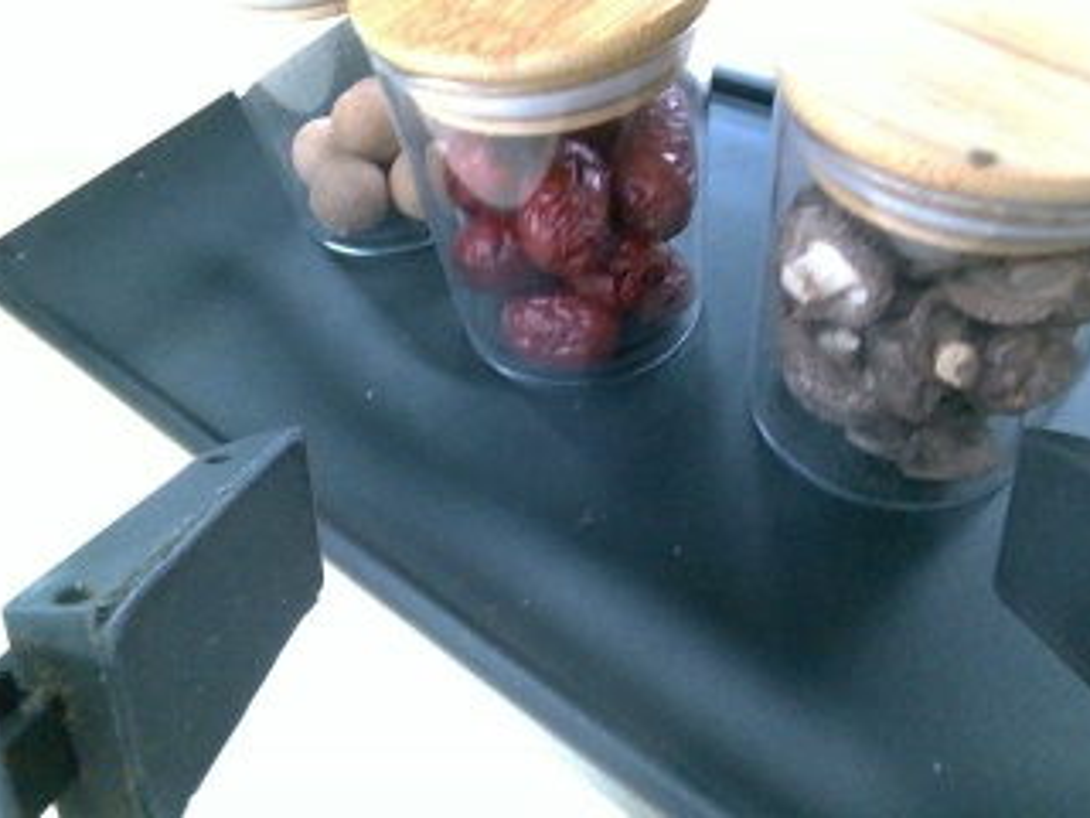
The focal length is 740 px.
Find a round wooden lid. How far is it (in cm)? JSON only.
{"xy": [505, 42], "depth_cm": 11.5}
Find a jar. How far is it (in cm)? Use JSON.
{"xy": [1016, 134], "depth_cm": 9.2}
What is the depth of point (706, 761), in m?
0.131
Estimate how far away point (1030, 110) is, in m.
0.094
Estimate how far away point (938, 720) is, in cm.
13.2
